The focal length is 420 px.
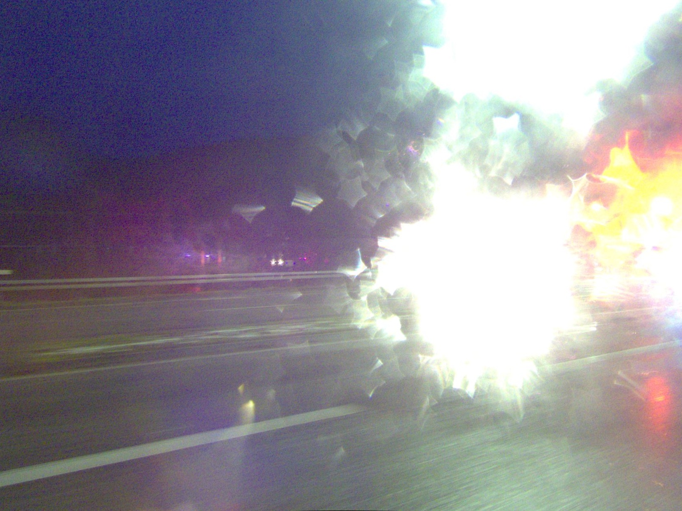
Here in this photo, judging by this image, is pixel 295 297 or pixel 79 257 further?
pixel 79 257

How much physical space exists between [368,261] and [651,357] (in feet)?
67.3

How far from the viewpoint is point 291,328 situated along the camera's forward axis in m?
7.58

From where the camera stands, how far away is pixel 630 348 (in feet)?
22.2

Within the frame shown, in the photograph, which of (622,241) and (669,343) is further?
(622,241)

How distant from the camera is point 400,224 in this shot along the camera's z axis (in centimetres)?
2557

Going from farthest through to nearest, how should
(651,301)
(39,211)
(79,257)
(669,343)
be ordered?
(39,211)
(79,257)
(651,301)
(669,343)

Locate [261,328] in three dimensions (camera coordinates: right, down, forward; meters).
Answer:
(-1.45, 1.27, 7.62)

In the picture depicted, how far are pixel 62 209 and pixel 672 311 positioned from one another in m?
66.1

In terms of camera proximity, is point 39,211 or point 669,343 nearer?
point 669,343

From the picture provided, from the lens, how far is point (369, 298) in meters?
13.6

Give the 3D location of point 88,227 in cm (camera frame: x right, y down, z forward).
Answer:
(-3444, -369, 5790)

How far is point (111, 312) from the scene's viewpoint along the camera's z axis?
420 inches

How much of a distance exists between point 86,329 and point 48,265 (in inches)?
505

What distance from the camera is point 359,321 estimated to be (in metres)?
8.30

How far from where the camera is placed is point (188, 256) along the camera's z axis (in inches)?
842

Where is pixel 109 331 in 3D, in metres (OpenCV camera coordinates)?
(-3.99, 1.26, 7.31)

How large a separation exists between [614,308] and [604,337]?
4699 millimetres

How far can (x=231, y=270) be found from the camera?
20.8 metres

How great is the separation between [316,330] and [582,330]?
5.27m

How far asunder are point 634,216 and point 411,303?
42.9 m

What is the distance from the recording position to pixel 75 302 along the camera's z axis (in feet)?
42.9

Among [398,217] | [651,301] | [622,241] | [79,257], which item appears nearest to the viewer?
[651,301]
